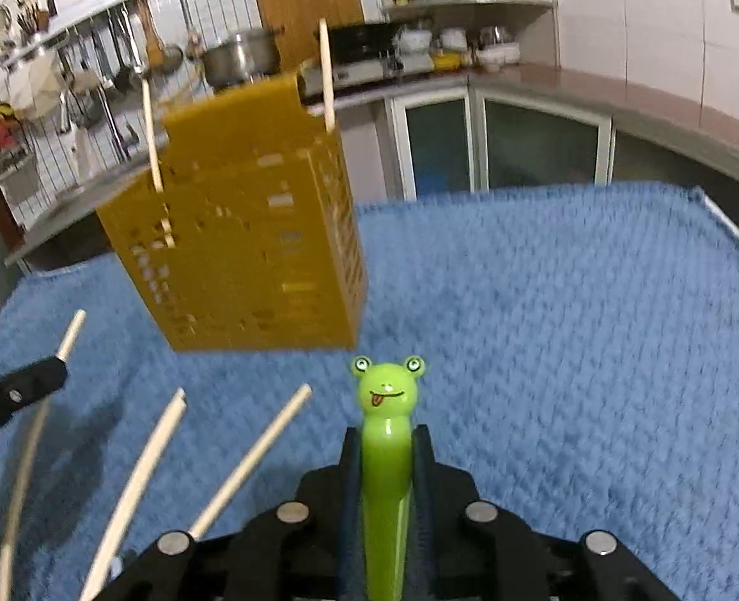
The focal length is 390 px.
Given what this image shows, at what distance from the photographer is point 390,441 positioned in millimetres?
108

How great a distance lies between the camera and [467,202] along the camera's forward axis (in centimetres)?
38.8

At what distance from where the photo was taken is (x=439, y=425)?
0.651ft

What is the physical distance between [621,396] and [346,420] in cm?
16.0

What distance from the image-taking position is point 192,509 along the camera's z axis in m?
0.177

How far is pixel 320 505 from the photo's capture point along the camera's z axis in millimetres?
78

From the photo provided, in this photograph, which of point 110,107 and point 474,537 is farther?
point 110,107

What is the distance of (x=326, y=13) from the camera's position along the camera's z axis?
1.295 metres

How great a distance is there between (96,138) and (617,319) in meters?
1.633

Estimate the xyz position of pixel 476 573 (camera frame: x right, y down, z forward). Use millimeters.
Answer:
(20, 50, 58)

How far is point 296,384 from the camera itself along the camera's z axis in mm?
237

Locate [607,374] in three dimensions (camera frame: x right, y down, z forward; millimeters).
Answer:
(142, 41, 201)

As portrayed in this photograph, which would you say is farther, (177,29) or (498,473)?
(177,29)

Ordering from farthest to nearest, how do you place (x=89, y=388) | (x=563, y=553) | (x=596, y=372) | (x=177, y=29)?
(x=177, y=29), (x=89, y=388), (x=596, y=372), (x=563, y=553)

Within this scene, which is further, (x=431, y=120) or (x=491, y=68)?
(x=491, y=68)

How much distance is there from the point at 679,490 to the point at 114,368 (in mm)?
403

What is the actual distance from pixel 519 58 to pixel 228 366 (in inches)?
72.53

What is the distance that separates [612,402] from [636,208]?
0.875 ft

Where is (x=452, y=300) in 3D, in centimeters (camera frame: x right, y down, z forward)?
(5.9, 0.0, 27.5)

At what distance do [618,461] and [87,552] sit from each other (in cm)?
30.7

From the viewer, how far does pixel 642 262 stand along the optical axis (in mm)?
275

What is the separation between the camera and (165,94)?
1.198m

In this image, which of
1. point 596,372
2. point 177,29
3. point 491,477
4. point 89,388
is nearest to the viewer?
point 491,477
